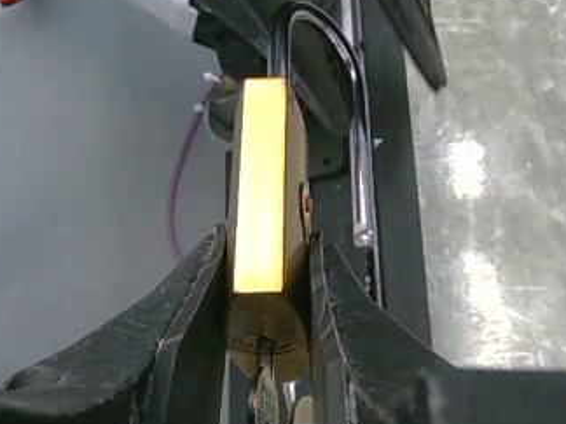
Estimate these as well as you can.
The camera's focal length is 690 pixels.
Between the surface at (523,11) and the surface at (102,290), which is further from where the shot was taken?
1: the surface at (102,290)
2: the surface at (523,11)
1
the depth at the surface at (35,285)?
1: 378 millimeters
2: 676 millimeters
2
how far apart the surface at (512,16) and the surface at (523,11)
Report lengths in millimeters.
8 millimeters.
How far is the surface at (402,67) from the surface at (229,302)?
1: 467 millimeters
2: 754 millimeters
1
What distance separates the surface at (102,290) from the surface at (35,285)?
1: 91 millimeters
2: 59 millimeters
1
